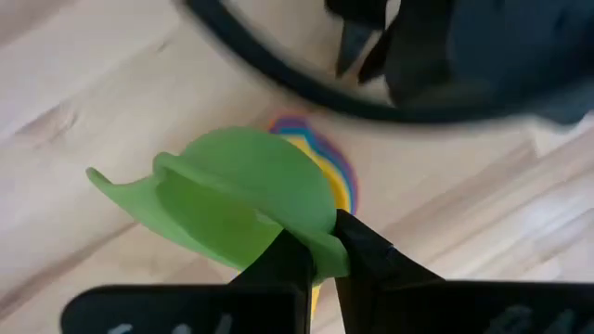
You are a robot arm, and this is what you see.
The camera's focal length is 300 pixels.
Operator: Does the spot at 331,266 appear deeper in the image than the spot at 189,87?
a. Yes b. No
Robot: b. No
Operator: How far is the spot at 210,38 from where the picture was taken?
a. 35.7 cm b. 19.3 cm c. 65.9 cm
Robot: b. 19.3 cm
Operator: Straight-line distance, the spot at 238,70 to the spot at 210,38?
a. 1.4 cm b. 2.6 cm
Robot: b. 2.6 cm
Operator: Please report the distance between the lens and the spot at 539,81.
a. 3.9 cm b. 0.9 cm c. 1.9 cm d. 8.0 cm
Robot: d. 8.0 cm
